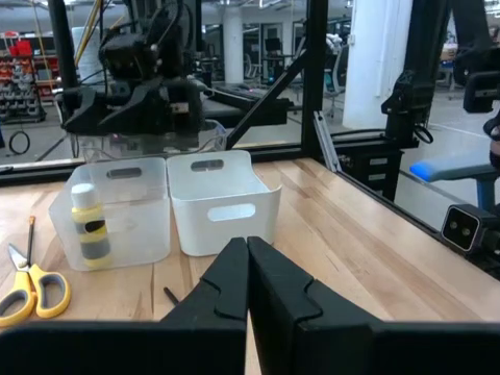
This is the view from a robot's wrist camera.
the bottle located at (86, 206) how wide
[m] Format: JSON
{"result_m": 0.035}
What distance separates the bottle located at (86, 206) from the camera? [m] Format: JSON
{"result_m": 0.377}
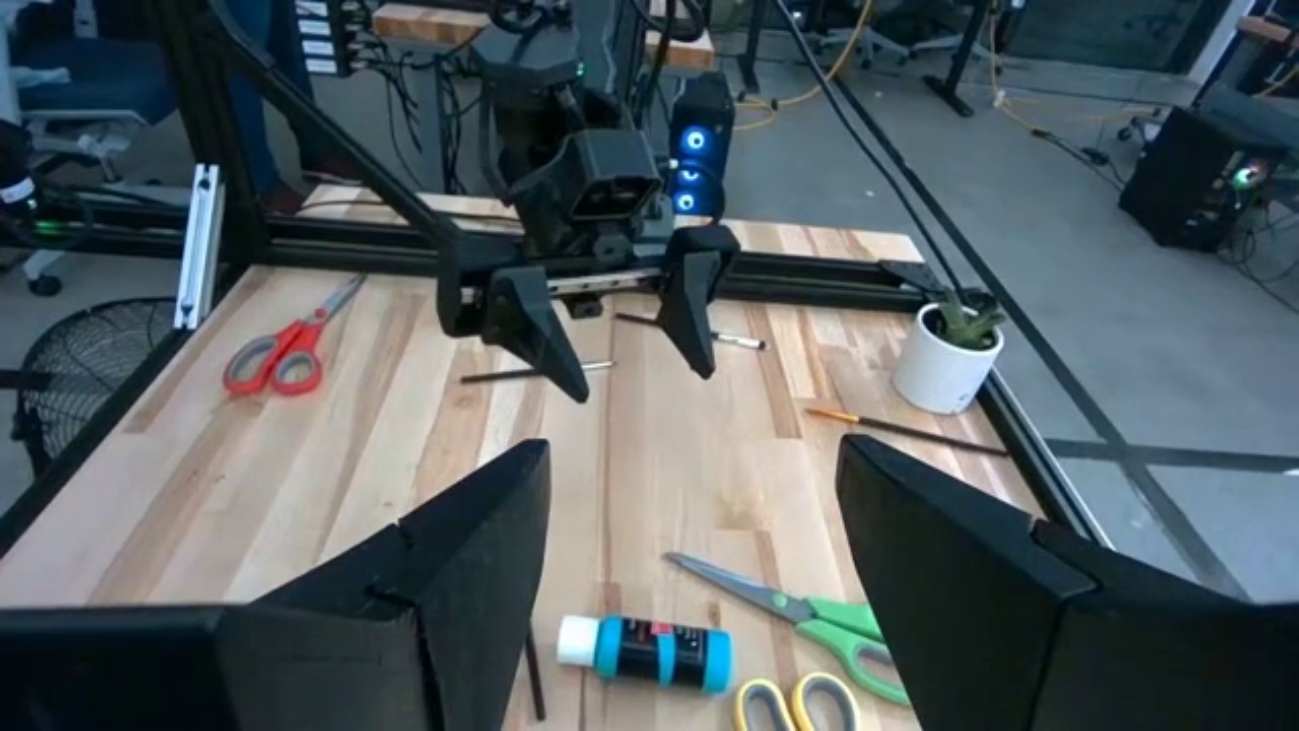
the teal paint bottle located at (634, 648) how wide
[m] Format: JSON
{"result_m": 0.029}
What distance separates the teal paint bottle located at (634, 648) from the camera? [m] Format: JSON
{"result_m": 0.369}
